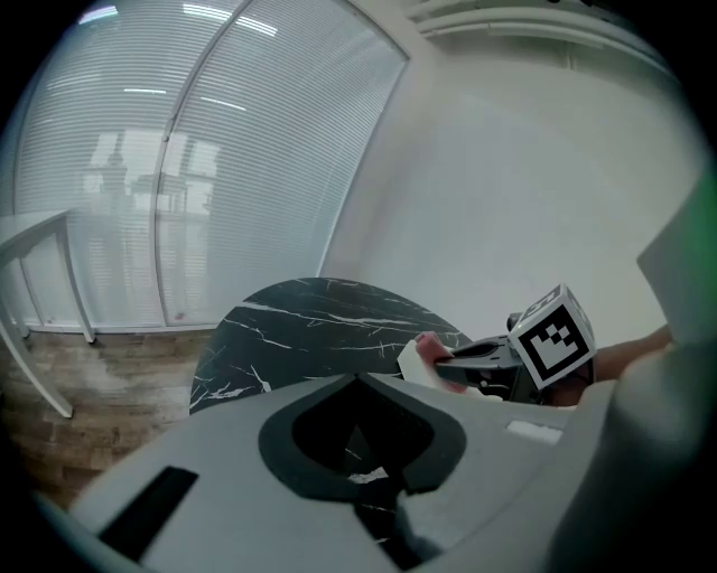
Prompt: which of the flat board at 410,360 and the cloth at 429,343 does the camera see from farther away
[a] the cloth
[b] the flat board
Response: b

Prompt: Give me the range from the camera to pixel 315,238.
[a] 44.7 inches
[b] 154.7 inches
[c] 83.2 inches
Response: a

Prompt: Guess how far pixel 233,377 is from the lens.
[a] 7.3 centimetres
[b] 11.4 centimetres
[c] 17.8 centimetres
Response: c

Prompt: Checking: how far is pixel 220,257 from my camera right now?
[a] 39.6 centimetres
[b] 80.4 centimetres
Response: b

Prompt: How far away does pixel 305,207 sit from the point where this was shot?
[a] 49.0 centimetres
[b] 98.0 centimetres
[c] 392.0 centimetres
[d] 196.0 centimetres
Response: b

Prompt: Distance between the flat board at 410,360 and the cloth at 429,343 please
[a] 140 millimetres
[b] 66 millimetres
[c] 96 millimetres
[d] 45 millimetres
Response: c

